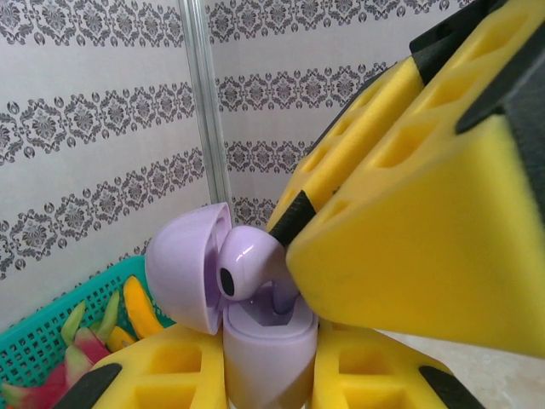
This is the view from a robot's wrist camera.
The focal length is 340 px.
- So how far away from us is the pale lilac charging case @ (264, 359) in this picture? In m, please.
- Approximately 0.066 meters.
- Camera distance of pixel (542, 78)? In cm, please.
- Approximately 3.8 centimeters.
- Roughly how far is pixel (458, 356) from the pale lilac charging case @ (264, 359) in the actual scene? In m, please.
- Approximately 0.489 meters.
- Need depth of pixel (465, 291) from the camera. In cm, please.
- Approximately 4.6 centimeters.
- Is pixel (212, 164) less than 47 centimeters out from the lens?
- No.
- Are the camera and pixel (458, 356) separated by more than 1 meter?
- No.
